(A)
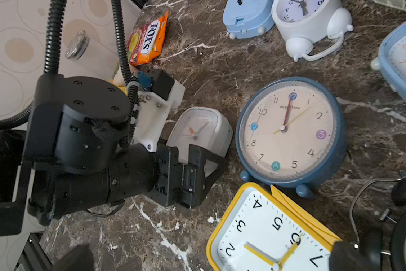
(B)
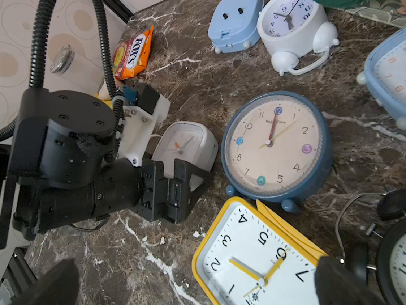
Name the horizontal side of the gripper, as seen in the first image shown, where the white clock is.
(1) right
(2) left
(1) right
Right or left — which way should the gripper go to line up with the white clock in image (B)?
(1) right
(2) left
(1) right
